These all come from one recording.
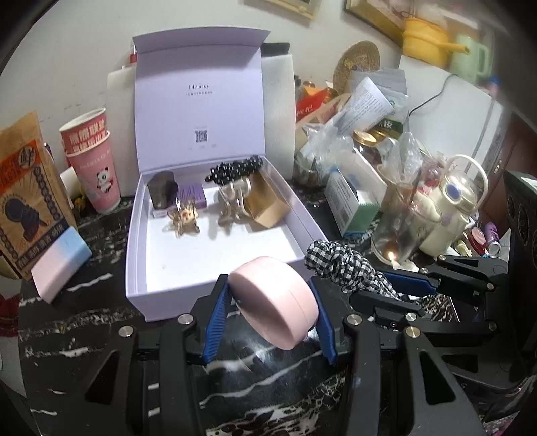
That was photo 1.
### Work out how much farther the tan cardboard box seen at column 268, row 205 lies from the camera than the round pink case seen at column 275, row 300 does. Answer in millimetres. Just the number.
198

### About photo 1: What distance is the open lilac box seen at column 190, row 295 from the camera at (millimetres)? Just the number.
182

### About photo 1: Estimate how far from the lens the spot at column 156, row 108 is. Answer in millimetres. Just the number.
259

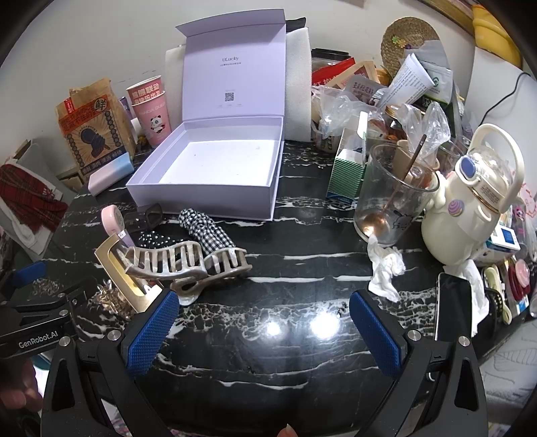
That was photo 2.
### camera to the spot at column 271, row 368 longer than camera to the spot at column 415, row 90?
Nope.

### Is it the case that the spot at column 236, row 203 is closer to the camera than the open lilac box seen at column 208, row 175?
Yep.

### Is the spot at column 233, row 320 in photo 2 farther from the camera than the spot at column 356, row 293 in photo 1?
Yep.

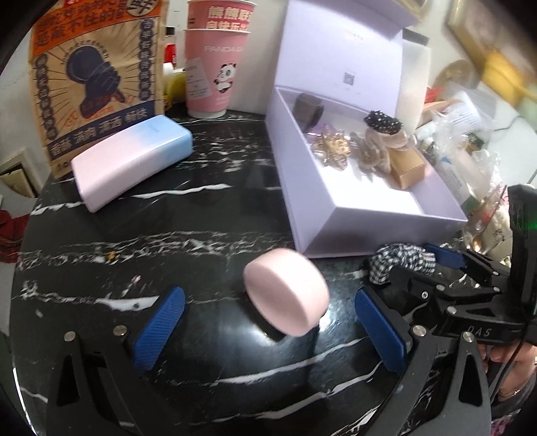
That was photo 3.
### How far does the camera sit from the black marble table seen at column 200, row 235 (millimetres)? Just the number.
151

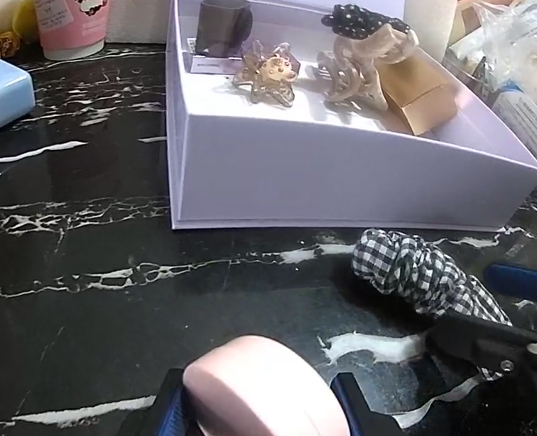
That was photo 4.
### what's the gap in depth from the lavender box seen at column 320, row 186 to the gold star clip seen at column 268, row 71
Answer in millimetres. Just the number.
82

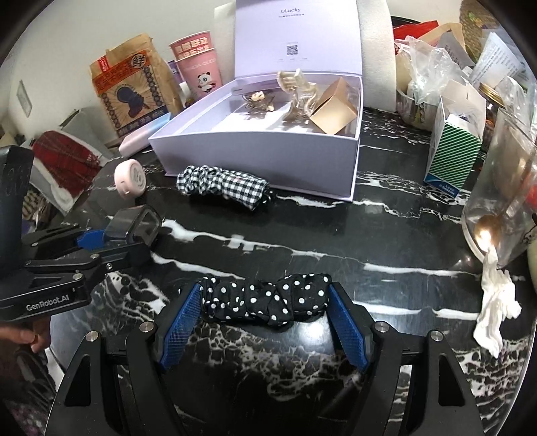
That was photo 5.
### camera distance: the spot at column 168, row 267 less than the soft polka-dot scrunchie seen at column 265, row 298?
Nope.

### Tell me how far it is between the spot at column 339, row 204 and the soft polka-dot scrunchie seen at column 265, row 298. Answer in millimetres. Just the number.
103

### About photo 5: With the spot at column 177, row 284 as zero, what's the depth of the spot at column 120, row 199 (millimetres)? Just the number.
97

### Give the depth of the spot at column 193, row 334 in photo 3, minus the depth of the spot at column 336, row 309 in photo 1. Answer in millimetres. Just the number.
24

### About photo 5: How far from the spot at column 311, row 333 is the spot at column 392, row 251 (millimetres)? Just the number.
82

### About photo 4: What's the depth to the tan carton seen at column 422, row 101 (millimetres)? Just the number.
265

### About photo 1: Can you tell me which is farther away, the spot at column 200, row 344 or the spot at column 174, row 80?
spot at column 174, row 80

